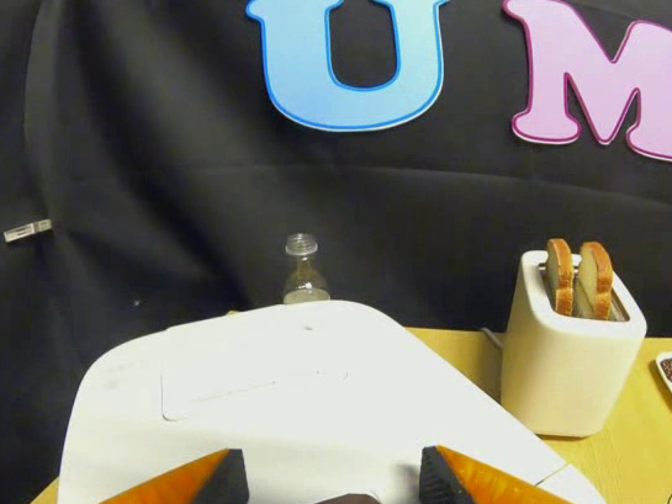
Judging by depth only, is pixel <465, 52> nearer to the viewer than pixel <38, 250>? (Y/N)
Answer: Y.
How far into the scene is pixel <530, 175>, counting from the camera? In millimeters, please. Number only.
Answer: 549
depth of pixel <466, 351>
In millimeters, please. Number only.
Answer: 531
